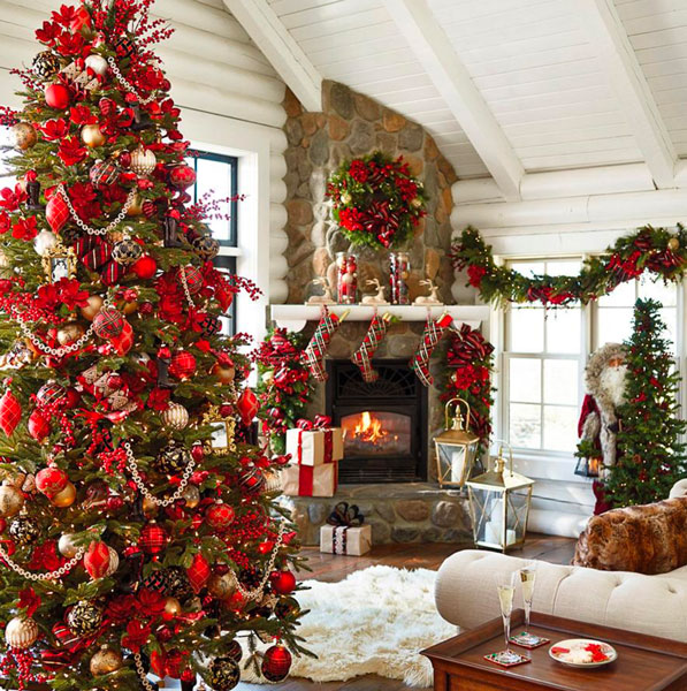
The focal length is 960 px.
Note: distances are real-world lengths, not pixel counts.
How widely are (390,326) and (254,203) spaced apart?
4.18 ft

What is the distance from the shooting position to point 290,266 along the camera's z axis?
22.8ft

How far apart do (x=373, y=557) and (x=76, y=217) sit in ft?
11.6

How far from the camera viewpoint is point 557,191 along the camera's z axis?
22.0 ft

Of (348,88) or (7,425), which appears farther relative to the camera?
(348,88)

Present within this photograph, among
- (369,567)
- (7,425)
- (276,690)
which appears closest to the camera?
(7,425)

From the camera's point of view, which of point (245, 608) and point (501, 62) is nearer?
point (245, 608)

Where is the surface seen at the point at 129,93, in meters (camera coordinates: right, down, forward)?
(-0.77, -0.90, 3.44)

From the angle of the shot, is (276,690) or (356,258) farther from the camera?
(356,258)

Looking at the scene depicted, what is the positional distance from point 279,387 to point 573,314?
2216 millimetres

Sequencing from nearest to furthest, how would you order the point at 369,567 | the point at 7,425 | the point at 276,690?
the point at 7,425 < the point at 276,690 < the point at 369,567

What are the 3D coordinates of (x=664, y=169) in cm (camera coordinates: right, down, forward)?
(206, -113, 614)

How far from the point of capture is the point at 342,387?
677 cm

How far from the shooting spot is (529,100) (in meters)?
6.21

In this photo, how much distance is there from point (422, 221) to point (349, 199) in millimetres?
677

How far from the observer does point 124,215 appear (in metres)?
3.42

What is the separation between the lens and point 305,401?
6.64 m

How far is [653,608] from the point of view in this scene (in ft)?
10.4

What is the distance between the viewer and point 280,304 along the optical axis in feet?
22.4

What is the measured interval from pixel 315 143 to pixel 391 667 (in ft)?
12.7

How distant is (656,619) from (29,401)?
7.42 ft

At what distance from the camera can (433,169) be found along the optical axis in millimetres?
7020

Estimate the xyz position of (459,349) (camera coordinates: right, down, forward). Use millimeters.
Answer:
(822, 28, 6773)
